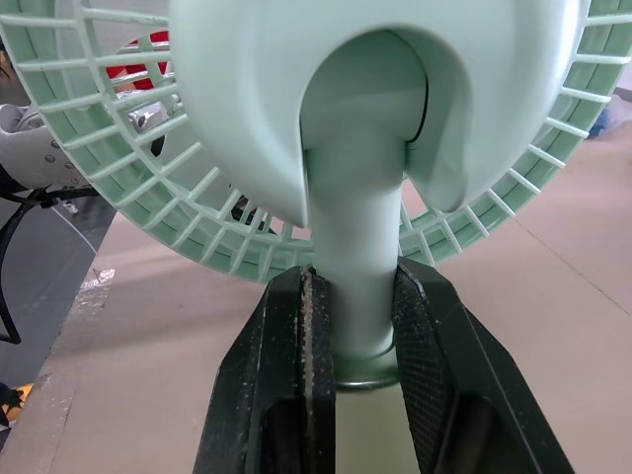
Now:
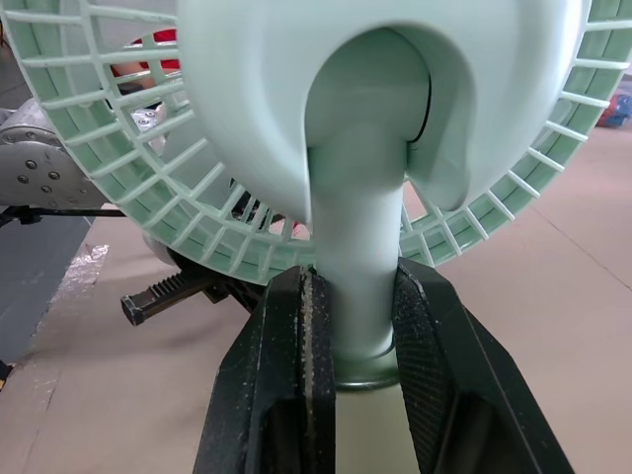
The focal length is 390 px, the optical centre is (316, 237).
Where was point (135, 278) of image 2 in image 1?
[142, 300]
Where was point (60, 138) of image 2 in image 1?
moved
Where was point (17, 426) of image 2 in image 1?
[37, 442]
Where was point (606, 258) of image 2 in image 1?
[584, 264]
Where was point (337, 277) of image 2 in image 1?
moved
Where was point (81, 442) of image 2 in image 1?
[98, 455]
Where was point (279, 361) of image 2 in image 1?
on the gripper
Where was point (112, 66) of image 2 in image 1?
moved
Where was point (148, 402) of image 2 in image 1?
[159, 415]
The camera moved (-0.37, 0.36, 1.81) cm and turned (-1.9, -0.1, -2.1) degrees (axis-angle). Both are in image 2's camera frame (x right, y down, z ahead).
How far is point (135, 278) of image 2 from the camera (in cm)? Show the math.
Same point in image 1: (142, 300)
Lens distortion: small
With the camera's turn undone = (142, 300) rotated by (1.9, 0.1, 2.1) degrees = (142, 280)
Shift in x = 142 - 135 = 7 px, too small to triangulate
Depth: about 27.8 cm
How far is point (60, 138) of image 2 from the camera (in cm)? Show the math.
Same point in image 1: it moved, so can't triangulate
Depth: about 9.1 cm
